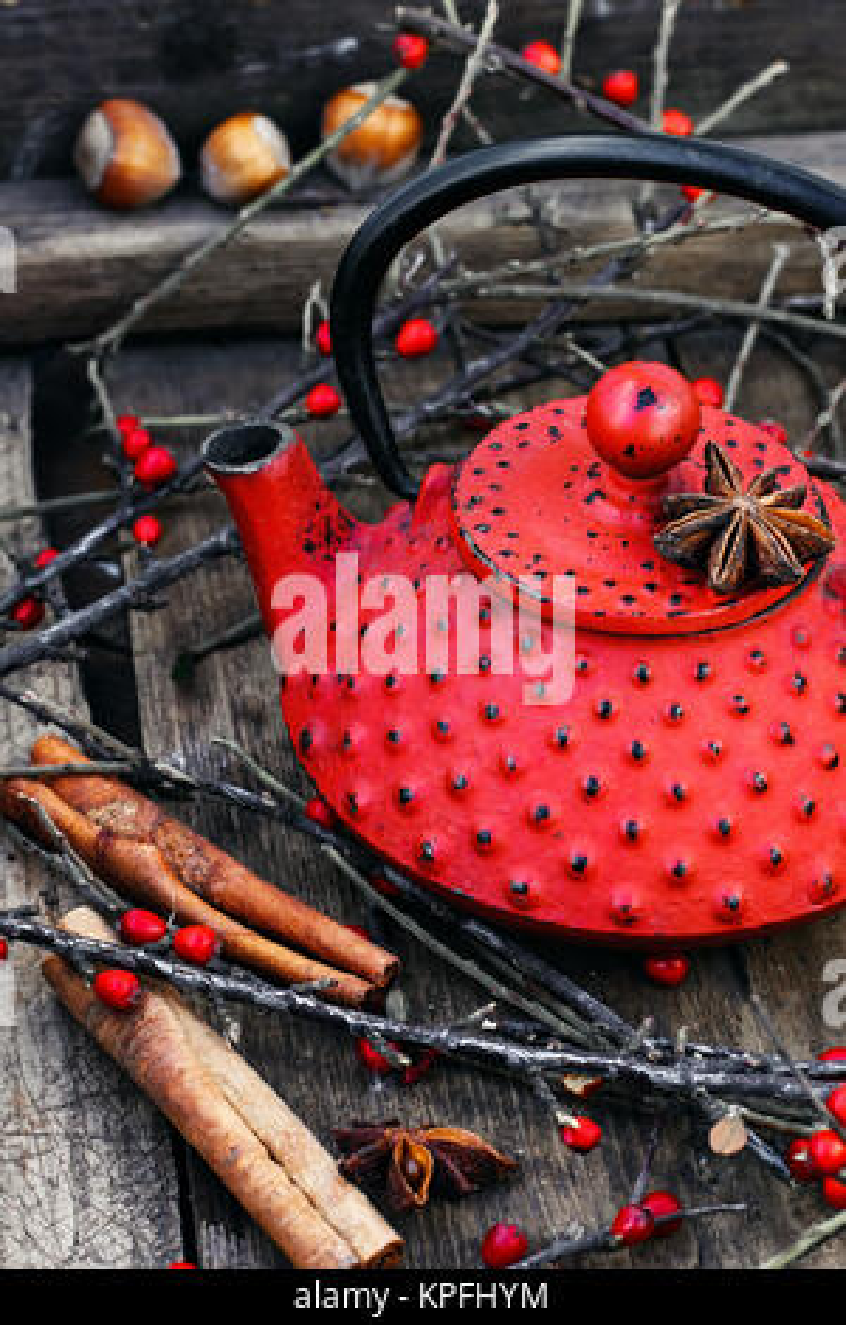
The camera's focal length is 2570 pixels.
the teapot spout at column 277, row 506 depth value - 46 centimeters
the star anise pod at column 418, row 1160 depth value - 42 centimeters
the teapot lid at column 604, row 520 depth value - 43 centimeters
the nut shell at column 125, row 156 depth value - 56 centimeters
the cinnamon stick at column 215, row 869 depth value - 46 centimeters
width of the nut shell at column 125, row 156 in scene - 2 centimeters
